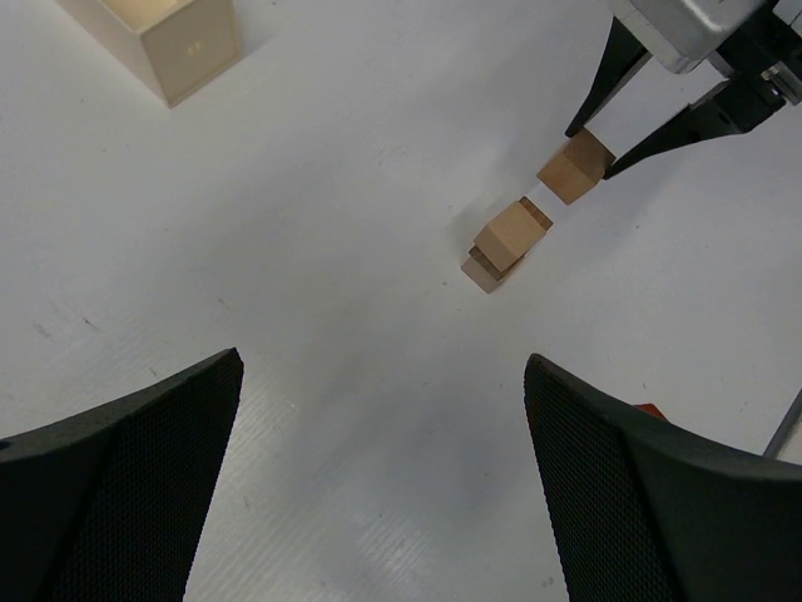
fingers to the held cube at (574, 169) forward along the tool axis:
172mm
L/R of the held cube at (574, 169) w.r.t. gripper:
right
